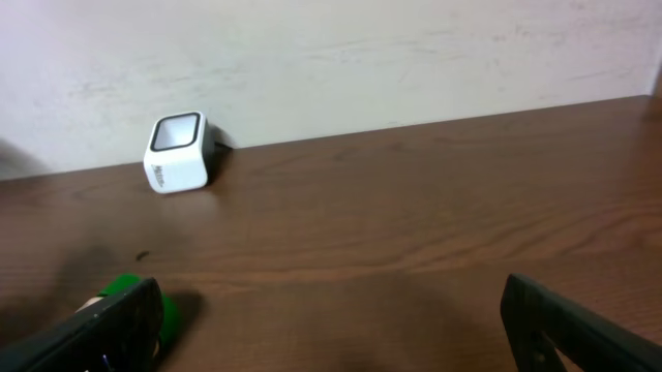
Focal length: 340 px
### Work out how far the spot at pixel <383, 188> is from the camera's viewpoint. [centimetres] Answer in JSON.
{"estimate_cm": 43.4}

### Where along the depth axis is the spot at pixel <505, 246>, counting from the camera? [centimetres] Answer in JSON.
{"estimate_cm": 31.9}

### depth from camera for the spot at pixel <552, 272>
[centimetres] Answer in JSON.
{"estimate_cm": 28.5}

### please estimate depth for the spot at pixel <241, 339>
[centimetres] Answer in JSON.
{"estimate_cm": 27.7}

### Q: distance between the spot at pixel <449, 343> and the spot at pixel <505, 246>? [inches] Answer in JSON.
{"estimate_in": 4.8}

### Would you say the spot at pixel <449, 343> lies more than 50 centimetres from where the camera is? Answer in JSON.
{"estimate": false}

